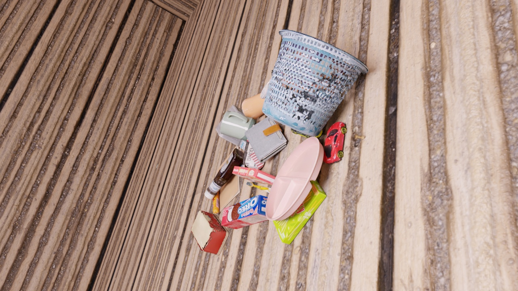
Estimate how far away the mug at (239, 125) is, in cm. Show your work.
Edge pixels: (225, 112), (254, 124)
True size: about 10.6 cm
Apparent size = sqrt((254 - 225)^2 + (124 - 112)^2) = 31 px
Focal length: about 370 px
Distance = focal length * true size / apparent size = 370 * 10.6 / 31 = 126.5 cm
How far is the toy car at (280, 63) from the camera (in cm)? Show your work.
Edge pixels: (282, 47), (272, 76)
True size: about 10.3 cm
Apparent size = sqrt((282 - 272)^2 + (76 - 47)^2) = 31 px
Distance = focal length * true size / apparent size = 370 * 10.3 / 31 = 122.9 cm
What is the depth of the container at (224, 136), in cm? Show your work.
Edge pixels: (233, 104), (233, 144)
True size: about 14.6 cm
Apparent size = 144 - 104 = 40 px
Distance = focal length * true size / apparent size = 370 * 14.6 / 40 = 135.1 cm
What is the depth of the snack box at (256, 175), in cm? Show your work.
Edge pixels: (233, 169), (274, 179)
True size: about 12.6 cm
Apparent size = sqrt((274 - 233)^2 + (179 - 169)^2) = 42 px
Distance = focal length * true size / apparent size = 370 * 12.6 / 42 = 111.0 cm
